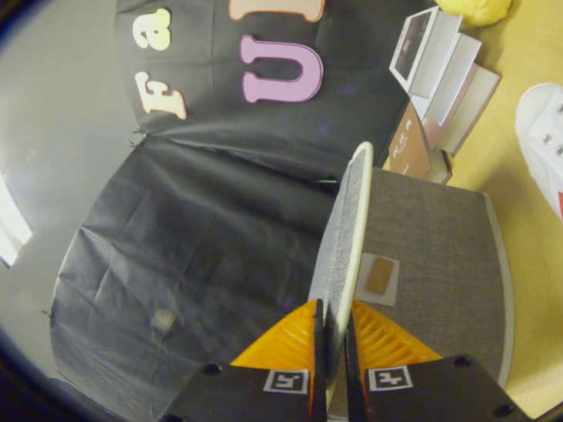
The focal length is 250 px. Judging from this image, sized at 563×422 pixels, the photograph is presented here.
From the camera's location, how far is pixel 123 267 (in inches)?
33.90

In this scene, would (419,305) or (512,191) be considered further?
(512,191)

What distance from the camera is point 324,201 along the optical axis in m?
1.001

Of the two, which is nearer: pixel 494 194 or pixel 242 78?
pixel 494 194

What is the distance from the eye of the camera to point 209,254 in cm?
91.3

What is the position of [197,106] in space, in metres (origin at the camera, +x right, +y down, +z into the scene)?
(-0.413, -0.539, 1.036)

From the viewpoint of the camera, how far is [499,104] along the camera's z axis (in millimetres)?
205

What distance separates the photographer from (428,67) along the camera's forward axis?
0.251 metres

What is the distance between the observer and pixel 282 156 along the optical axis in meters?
1.089

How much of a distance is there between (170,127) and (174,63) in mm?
440

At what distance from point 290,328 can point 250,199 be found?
3.155 ft

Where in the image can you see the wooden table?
[538, 62]

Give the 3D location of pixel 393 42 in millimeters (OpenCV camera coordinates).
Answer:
(305, -590, 545)

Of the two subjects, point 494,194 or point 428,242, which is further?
point 494,194

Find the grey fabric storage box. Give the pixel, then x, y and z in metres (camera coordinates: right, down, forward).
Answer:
[442, 262], at (0.125, 0.049, 0.167)

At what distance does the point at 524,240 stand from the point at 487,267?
2.08 inches

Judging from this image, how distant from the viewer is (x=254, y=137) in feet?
3.581

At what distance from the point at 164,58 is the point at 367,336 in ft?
4.100

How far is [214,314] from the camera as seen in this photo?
2.560 ft
